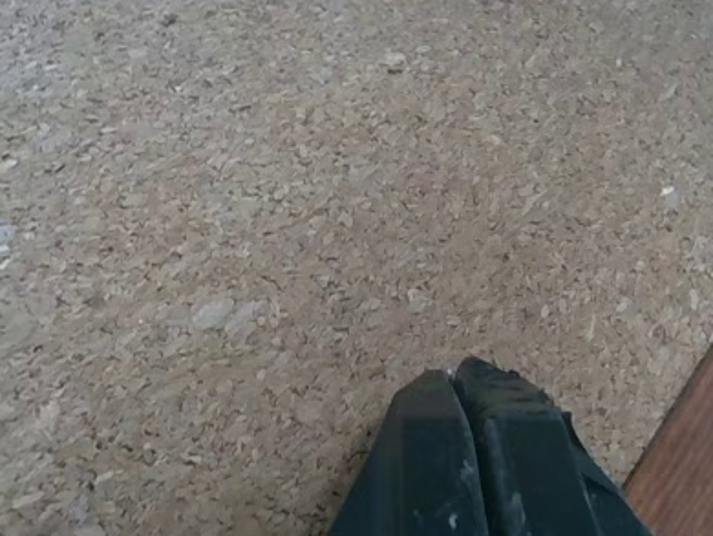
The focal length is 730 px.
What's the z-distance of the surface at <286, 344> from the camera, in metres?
0.11 m
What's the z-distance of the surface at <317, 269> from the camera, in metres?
0.12 m
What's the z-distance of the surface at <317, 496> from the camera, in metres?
0.10 m
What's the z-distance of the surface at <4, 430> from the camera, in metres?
0.10 m
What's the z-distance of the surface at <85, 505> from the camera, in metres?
0.09 m
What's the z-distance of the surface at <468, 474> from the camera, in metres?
0.07 m
